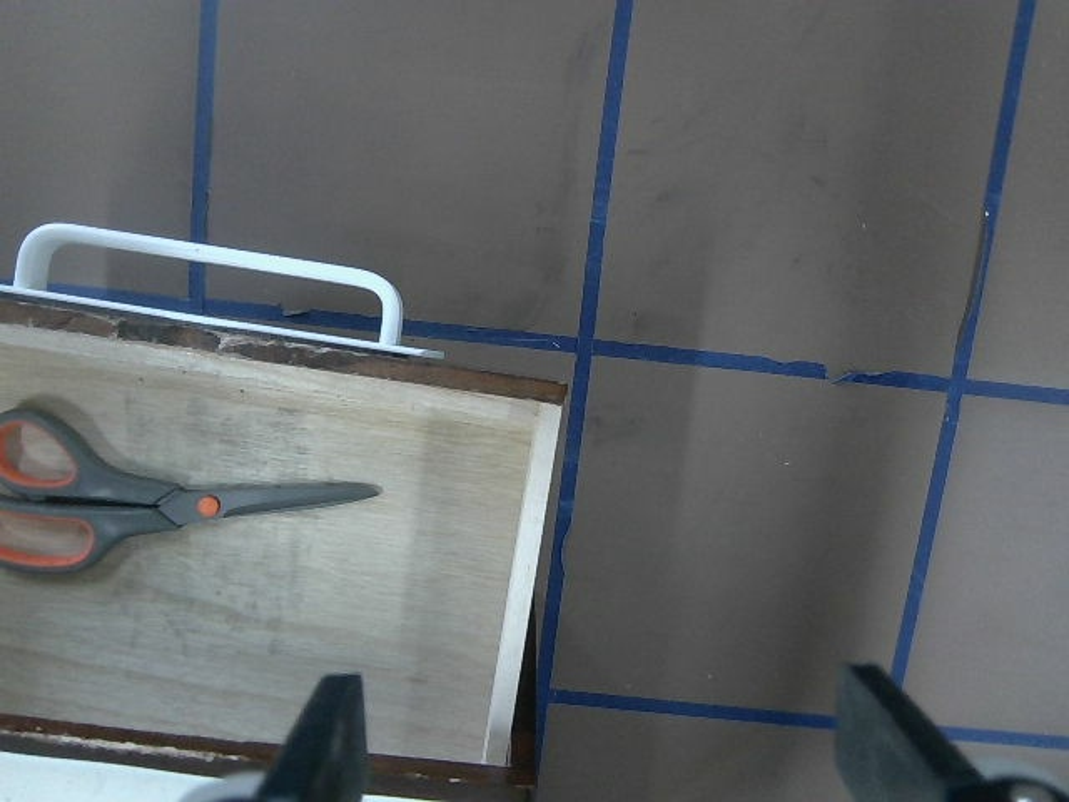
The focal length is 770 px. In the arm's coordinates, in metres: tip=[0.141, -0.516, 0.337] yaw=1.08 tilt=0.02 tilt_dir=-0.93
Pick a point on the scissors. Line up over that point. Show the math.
Scissors: pixel (79, 505)
Spot straight below the gripper: (562, 434)
Gap right in the image: about -0.226 m
Gap up in the image: about -0.006 m
Image right, in the arm's axes = (cos(yaw), sin(yaw)) = (cos(1.08), sin(1.08)) = (0.471, 0.882)
Image up, in the arm's axes = (-sin(yaw), cos(yaw)) = (-0.882, 0.471)
Move = gap right * image right + gap up * image up = -0.226 * (0.471, 0.882) + (-0.006) * (-0.882, 0.471) = (-0.101, -0.202) m
Target = tip + move = (0.141, -0.516) + (-0.101, -0.202) = (0.040, -0.718) m
Distance to move = sqrt((-0.101)^2 + (-0.202)^2) = 0.226 m
Lined up already (within 0.02 m)? 0.226 >= 0.02, so no
